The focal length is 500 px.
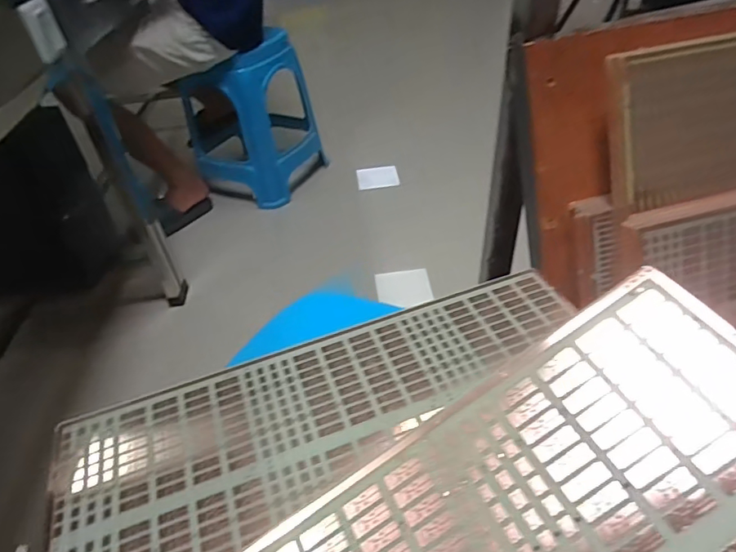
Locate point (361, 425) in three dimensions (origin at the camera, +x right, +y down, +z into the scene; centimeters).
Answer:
(-0.6, 13.5, 45.1)

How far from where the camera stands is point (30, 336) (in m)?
1.020

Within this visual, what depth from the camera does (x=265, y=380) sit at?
1.629ft

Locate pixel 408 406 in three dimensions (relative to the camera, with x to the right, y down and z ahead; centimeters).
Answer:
(3.7, 12.0, 46.2)

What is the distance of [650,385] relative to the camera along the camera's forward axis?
0.582m

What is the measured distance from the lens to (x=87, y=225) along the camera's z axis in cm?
117.5

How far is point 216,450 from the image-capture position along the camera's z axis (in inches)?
17.49

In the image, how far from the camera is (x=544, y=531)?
10.09 inches

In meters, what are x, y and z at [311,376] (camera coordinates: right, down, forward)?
(-0.056, 0.099, 0.497)

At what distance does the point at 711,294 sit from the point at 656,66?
26.2 cm

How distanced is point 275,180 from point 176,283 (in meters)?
0.457

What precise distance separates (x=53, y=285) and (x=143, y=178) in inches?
16.02

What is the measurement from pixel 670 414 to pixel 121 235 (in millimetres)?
1197

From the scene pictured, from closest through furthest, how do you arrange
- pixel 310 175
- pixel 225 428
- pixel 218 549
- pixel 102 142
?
1. pixel 218 549
2. pixel 225 428
3. pixel 102 142
4. pixel 310 175

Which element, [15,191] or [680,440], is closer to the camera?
[680,440]

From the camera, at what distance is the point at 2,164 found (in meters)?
0.974

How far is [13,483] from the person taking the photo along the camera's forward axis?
0.912 m

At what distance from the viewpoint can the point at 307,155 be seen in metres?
1.641

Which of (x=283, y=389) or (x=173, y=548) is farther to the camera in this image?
(x=283, y=389)

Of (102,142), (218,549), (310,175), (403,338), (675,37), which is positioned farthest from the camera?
(310,175)

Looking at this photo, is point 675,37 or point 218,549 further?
point 675,37

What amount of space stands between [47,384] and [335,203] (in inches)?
40.47

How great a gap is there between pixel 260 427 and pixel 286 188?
47.29 inches
